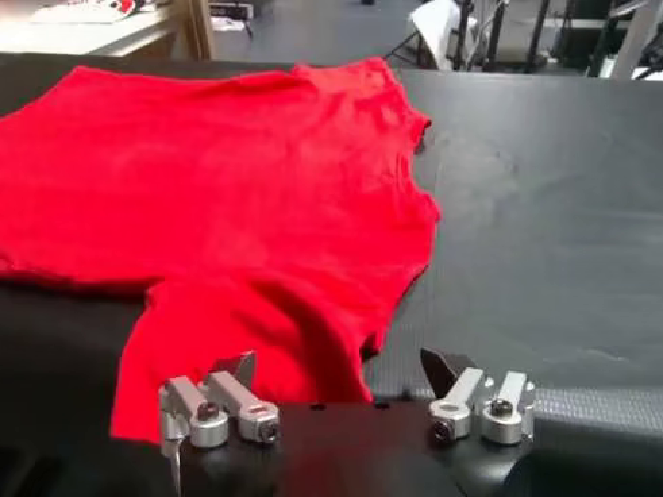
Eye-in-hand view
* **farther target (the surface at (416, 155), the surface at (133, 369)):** The surface at (416, 155)
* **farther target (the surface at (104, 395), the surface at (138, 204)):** The surface at (138, 204)
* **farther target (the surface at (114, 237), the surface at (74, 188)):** The surface at (74, 188)
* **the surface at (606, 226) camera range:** 366 millimetres
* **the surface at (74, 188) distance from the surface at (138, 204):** 71 millimetres
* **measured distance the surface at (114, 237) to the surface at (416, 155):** 295 millimetres
